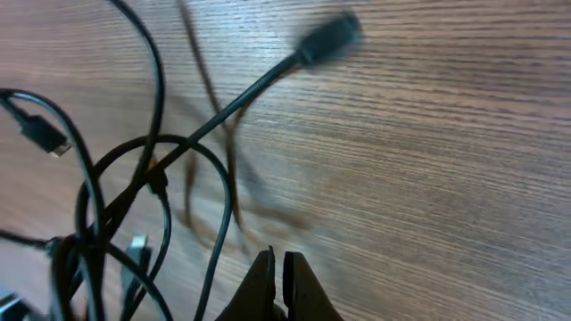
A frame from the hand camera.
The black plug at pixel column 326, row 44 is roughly 1.7cm across.
